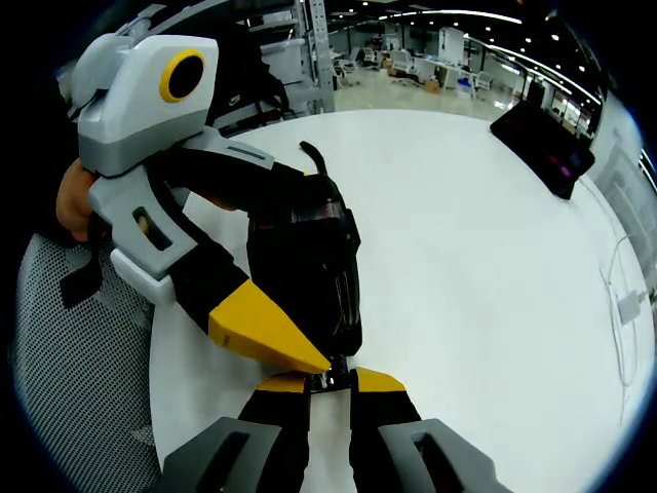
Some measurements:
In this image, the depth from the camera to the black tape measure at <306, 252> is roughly 4 inches.
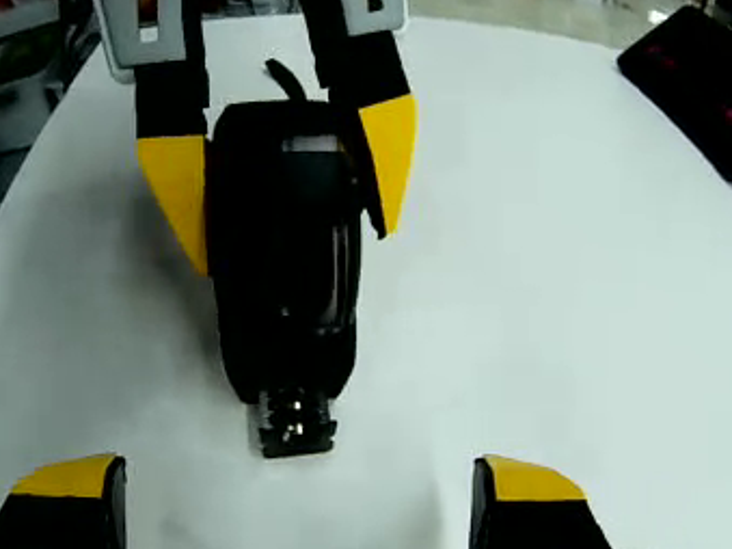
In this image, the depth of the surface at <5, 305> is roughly 6 inches.
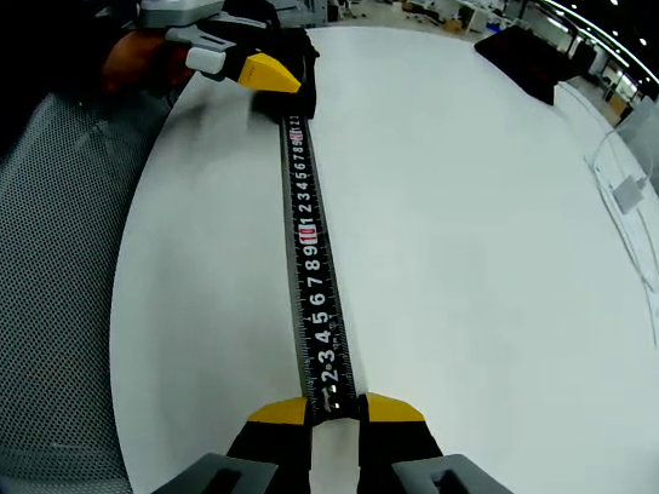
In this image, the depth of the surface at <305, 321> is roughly 5 inches.
